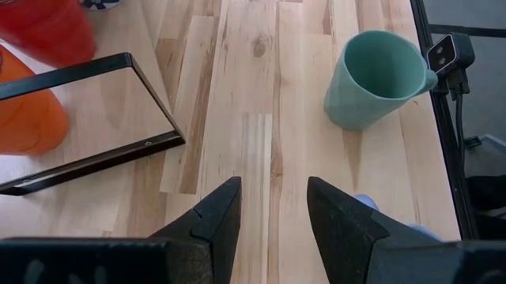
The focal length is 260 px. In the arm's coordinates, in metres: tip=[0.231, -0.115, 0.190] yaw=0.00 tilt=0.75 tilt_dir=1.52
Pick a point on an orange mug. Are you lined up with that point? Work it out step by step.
Orange mug: pixel (34, 118)
Going straight down, the gripper lands at: (257, 229)
Error right in the image ~ -0.210 m
Error up in the image ~ 0.089 m
Image right, in the arm's axes = (cos(yaw), sin(yaw)) = (cos(0.00), sin(0.00)) = (1.000, 0.000)
Image up, in the arm's axes = (-sin(yaw), cos(yaw)) = (0.000, 1.000)
Move = error right * image right + error up * image up = -0.210 * (1.000, 0.000) + 0.089 * (0.000, 1.000) = (-0.210, 0.089) m
New position = tip + move = (0.231, -0.115) + (-0.210, 0.089) = (0.021, -0.026) m
Length of the move = sqrt((-0.210)**2 + 0.089**2) = 0.228 m
Lined up (within 0.02 m)? 0.228 >= 0.02, so no
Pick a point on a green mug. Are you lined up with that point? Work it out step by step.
Green mug: pixel (383, 75)
Going straight down, the gripper lands at: (257, 229)
Error right in the image ~ 0.156 m
Error up in the image ~ 0.177 m
Image right, in the arm's axes = (cos(yaw), sin(yaw)) = (cos(0.00), sin(0.00)) = (1.000, 0.000)
Image up, in the arm's axes = (-sin(yaw), cos(yaw)) = (0.000, 1.000)
Move = error right * image right + error up * image up = 0.156 * (1.000, 0.000) + 0.177 * (0.000, 1.000) = (0.156, 0.177) m
New position = tip + move = (0.231, -0.115) + (0.156, 0.177) = (0.387, 0.062) m
Length of the move = sqrt(0.156**2 + 0.177**2) = 0.236 m
Lined up (within 0.02 m)? 0.236 >= 0.02, so no
